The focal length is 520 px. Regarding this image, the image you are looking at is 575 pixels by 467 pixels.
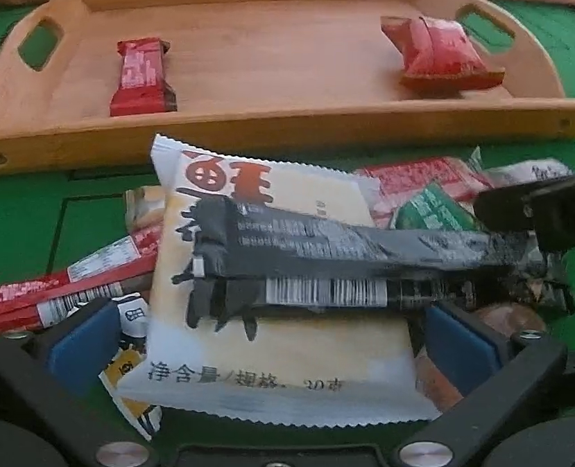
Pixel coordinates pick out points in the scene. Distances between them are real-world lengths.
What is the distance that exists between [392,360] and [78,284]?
0.374 ft

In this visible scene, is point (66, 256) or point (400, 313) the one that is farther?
point (66, 256)

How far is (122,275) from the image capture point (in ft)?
0.604

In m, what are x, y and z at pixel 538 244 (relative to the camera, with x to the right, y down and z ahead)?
(0.091, 0.006, 0.172)

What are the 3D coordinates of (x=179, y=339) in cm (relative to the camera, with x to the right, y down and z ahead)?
(-2.7, 2.7, 12.9)

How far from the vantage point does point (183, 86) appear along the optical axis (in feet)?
0.997

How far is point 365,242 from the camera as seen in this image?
160 millimetres

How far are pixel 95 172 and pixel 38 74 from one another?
0.099 m

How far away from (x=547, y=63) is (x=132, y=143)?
264 mm

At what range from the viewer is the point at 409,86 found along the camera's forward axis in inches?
11.44

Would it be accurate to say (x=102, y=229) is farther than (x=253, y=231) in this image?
Yes

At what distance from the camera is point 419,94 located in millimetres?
307

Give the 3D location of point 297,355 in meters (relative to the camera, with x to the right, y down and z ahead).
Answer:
(0.003, 0.033, 0.136)

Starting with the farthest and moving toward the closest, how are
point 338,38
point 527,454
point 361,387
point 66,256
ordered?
point 338,38 → point 66,256 → point 361,387 → point 527,454

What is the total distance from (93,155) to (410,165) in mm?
159

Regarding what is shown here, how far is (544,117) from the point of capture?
0.272 m

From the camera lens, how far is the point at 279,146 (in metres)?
0.258

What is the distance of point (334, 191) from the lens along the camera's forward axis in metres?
0.195

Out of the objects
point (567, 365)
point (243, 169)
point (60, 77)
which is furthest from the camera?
point (60, 77)

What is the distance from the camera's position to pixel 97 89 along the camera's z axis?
11.89 inches

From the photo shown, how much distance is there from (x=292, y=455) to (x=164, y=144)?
0.145m

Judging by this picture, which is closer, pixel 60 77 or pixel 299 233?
pixel 299 233

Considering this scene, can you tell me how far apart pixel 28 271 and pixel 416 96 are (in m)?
0.239
